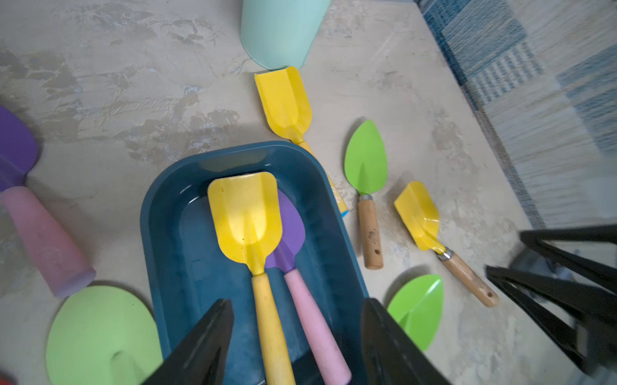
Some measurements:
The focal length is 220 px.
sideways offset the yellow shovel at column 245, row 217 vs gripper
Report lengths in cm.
Left by 5.6 centimetres
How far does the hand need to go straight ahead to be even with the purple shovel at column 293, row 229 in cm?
13.7 centimetres
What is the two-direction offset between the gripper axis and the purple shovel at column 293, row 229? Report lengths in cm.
Left by 0.5 centimetres and down by 6.4 centimetres
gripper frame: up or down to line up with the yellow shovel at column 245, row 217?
Down
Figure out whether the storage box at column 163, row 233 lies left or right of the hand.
Left
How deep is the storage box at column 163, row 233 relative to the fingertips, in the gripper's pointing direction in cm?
8.7 centimetres
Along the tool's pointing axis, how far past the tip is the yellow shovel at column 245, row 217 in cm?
12.8 centimetres
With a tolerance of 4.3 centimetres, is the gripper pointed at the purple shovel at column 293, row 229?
Nope
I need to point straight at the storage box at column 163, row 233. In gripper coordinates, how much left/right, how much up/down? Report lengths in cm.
Left by 11.6 centimetres and down by 3.0 centimetres
